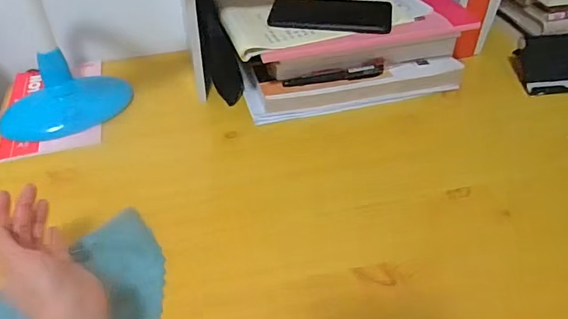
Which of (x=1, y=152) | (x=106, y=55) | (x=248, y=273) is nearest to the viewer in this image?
(x=248, y=273)

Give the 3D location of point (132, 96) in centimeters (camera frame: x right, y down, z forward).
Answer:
(-22.9, -9.5, 67.9)

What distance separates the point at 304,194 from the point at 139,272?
0.674ft

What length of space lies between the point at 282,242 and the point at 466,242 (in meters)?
0.187

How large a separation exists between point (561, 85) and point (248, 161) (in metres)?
0.453

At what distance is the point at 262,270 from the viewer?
1.647 ft

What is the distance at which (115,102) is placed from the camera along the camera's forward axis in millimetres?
660

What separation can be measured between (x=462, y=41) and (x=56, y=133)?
0.627 metres

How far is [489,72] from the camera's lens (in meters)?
0.745

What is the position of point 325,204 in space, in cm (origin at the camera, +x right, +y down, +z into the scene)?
(4.4, 4.9, 56.1)

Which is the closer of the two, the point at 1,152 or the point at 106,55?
the point at 1,152

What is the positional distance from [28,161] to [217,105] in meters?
0.266

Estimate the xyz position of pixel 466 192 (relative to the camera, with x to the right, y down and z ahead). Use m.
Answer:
(0.203, 0.035, 0.580)

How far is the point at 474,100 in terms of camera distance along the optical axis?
716 mm

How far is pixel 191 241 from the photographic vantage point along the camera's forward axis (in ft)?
1.702

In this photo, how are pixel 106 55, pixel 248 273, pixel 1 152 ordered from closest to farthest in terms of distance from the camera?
1. pixel 248 273
2. pixel 1 152
3. pixel 106 55

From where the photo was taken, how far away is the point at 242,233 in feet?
1.742

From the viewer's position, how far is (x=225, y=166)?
604 millimetres

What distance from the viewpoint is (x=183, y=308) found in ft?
1.525

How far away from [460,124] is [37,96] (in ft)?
1.967

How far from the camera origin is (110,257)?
481mm

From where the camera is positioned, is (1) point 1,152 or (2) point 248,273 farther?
(1) point 1,152

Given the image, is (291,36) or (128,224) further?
(291,36)
